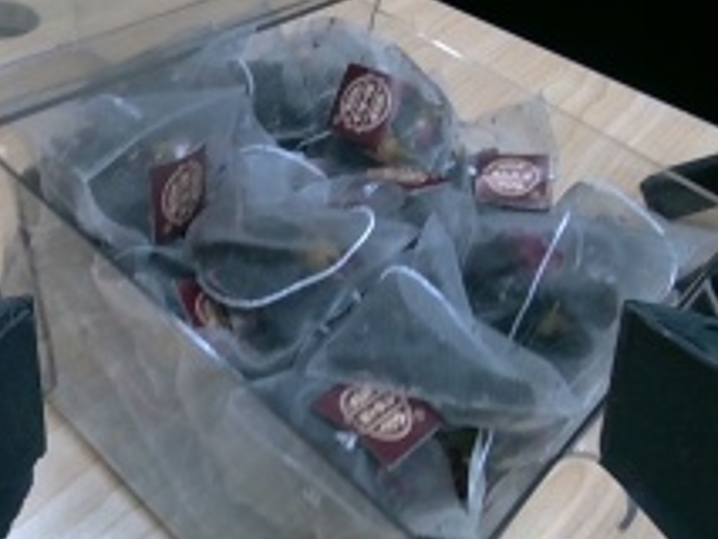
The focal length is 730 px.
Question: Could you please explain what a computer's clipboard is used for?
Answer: It temporarily holds copied or cut content so that it can be pasted elsewhere.

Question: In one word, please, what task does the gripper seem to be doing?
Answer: Picking

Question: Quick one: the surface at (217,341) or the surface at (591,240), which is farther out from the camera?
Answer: surface at (591,240)

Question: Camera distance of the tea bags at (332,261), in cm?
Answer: 15.9

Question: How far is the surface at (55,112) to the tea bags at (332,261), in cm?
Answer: 7.7

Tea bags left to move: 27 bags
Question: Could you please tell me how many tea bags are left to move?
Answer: 27 bags

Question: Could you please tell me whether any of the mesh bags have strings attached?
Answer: Yes, white strings can be seen on some of the bags.

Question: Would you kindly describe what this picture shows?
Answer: A clear box full of mesh tea bags with dark red tags sits on a light wooden surface, with dark gripper fingers at the left and right edges.

